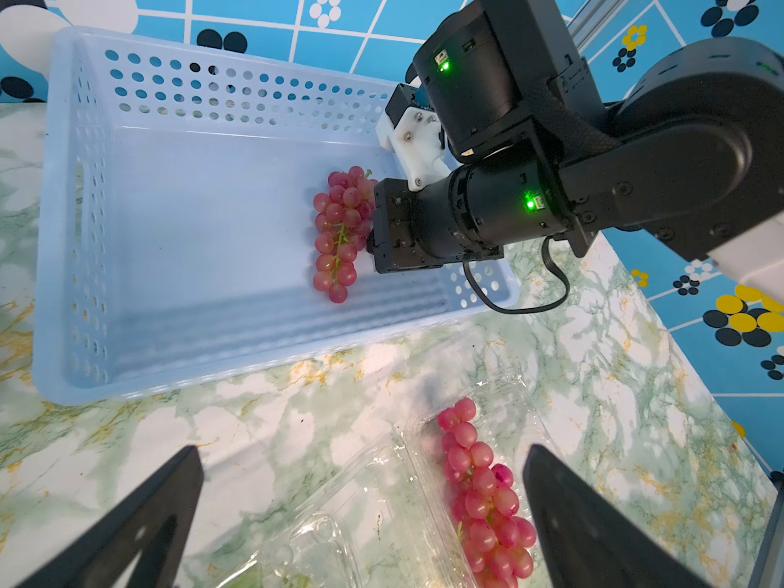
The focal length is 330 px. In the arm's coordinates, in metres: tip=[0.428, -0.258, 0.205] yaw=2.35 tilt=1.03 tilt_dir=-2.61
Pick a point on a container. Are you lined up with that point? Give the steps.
Container: at (372, 531)
Spot straight below the gripper: (261, 470)
Error right in the image ≈ 0.090 m
Error up in the image ≈ -0.038 m
Image right, in the arm's axes = (cos(yaw), sin(yaw)) = (cos(2.35), sin(2.35)) = (-0.703, 0.711)
Image up, in the arm's axes = (-sin(yaw), cos(yaw)) = (-0.711, -0.703)
Move = error right * image right + error up * image up = 0.090 * (-0.703, 0.711) + (-0.038) * (-0.711, -0.703) = (-0.036, 0.091) m
Target = tip + move = (0.428, -0.258) + (-0.036, 0.091) = (0.392, -0.167) m
Distance to move = sqrt((-0.036)^2 + 0.091^2) = 0.098 m
Lined up (within 0.02 m)? 0.098 >= 0.02, so no
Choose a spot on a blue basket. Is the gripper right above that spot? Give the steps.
Blue basket: at (199, 141)
Spot straight below the gripper: (261, 470)
Error right in the image ≈ -0.102 m
Error up in the image ≈ 0.275 m
Image right, in the arm's axes = (cos(yaw), sin(yaw)) = (cos(2.35), sin(2.35)) = (-0.703, 0.711)
Image up, in the arm's axes = (-sin(yaw), cos(yaw)) = (-0.711, -0.703)
Move = error right * image right + error up * image up = -0.102 * (-0.703, 0.711) + 0.275 * (-0.711, -0.703) = (-0.124, -0.266) m
Target = tip + move = (0.428, -0.258) + (-0.124, -0.266) = (0.304, -0.524) m
Distance to move = sqrt((-0.124)^2 + (-0.266)^2) = 0.293 m
Lined up (within 0.02 m)? 0.293 >= 0.02, so no
